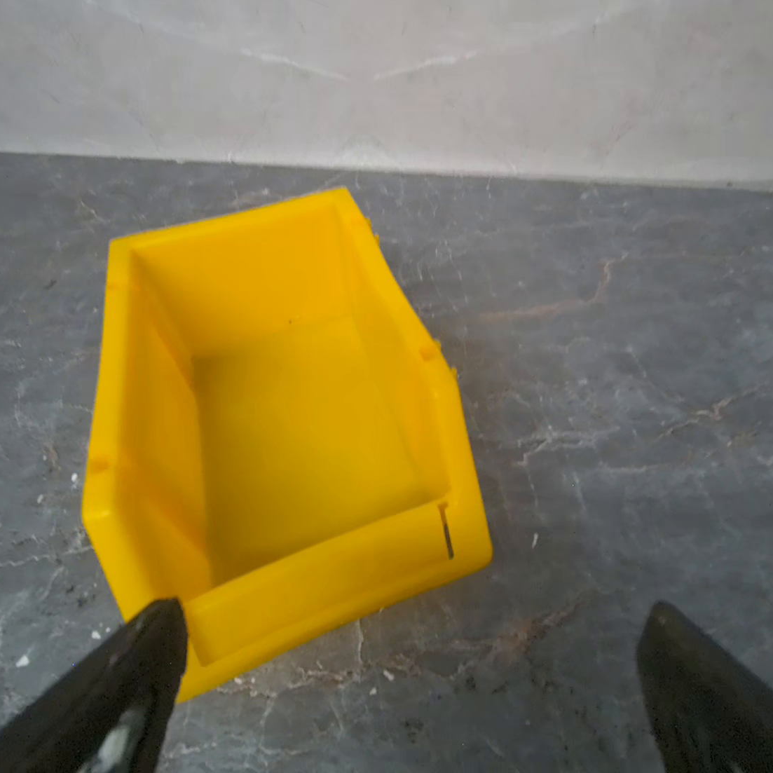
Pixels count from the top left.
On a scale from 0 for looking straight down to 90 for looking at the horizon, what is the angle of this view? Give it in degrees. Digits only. 38
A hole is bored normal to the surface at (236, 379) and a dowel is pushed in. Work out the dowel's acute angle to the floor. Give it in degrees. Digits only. 89
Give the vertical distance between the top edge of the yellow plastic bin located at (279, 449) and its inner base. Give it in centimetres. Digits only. 7.6
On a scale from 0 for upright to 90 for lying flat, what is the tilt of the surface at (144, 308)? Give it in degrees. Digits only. 1
